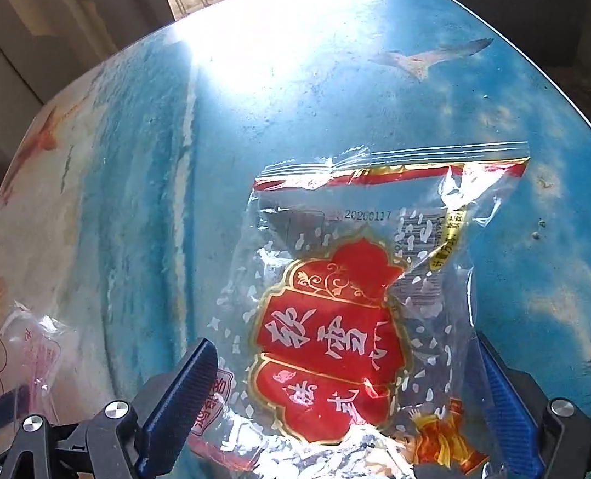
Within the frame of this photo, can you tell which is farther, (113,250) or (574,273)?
(113,250)

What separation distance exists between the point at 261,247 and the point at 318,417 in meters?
0.08

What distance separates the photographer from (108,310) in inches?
6.85

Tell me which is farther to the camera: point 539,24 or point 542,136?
point 539,24

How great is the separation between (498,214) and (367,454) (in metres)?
0.12

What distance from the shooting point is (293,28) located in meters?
0.27

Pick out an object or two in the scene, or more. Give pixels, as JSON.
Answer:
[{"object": "clear wrapper", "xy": [20, 355]}, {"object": "red-and-clear snack wrapper", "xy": [334, 338]}]

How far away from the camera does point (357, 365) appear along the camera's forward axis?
109 millimetres

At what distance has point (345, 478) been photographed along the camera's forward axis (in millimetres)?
93

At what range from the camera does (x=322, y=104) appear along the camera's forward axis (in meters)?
0.20

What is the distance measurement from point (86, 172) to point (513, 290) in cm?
31.6

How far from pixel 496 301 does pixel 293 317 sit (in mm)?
84

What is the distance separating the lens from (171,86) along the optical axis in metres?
0.28

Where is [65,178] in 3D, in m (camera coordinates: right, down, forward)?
(-0.217, -0.058, 0.260)

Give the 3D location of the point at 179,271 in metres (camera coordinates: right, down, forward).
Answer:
(-0.062, 0.016, 0.172)

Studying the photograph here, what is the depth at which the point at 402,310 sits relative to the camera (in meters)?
0.11

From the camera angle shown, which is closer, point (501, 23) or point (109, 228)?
point (109, 228)

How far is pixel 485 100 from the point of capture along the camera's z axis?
0.17m
